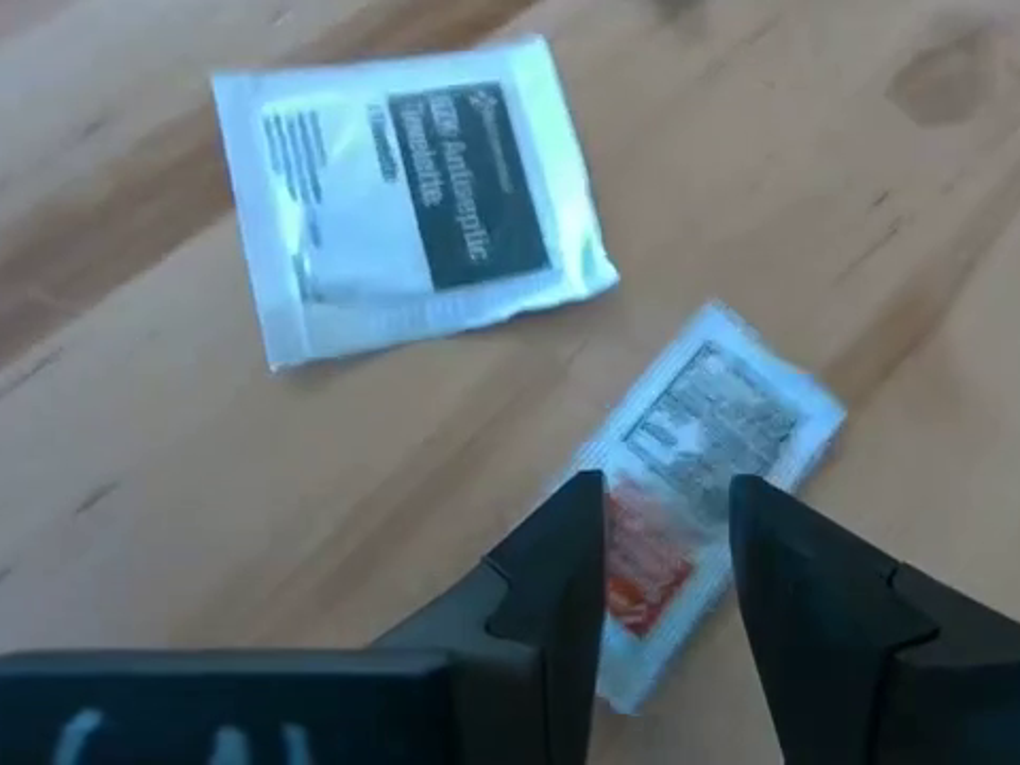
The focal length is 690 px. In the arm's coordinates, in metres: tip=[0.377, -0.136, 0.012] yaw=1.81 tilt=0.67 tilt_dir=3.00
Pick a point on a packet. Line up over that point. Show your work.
Packet: at (700, 479)
Where the gripper would land: (656, 513)
Gap right in the image ≈ 0.009 m
Gap up in the image ≈ 0.006 m
Image right, in the arm's axes = (cos(yaw), sin(yaw)) = (cos(1.81), sin(1.81)) = (-0.237, 0.972)
Image up, in the arm's axes = (-sin(yaw), cos(yaw)) = (-0.972, -0.237)
Move = gap right · image right + gap up · image up = 0.009 · (-0.237, 0.972) + 0.006 · (-0.972, -0.237) = (-0.008, 0.007) m
Target = tip + move = (0.377, -0.136) + (-0.008, 0.007) = (0.369, -0.129) m
Distance to move = √((-0.008)² + 0.007²) = 0.011 m
Lined up before the move (within 0.02 m)? 0.011 < 0.02, so yes
